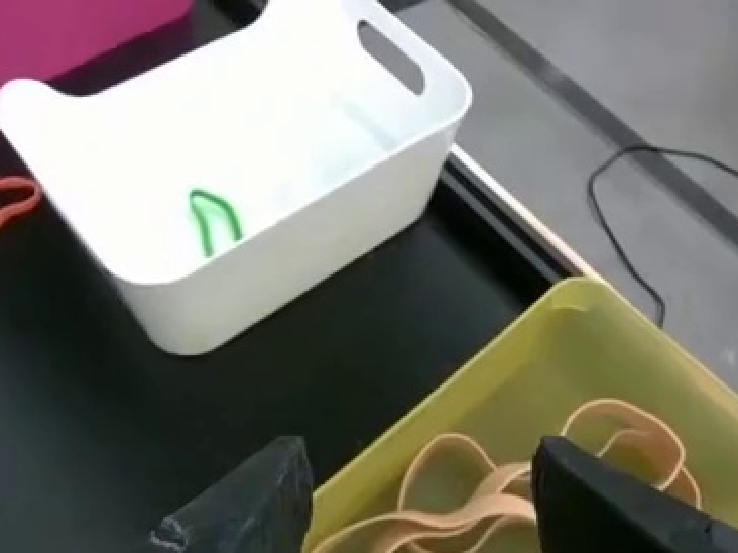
Operator: What's the approach distance from the fingertips to the yellow basket at (696,412) (metres)? Tell me briefly.
Robot: 0.165 meters more.
Operator: Left or right of the gripper: the yellow basket at (696,412)? Tell me briefly.
Robot: That's right.
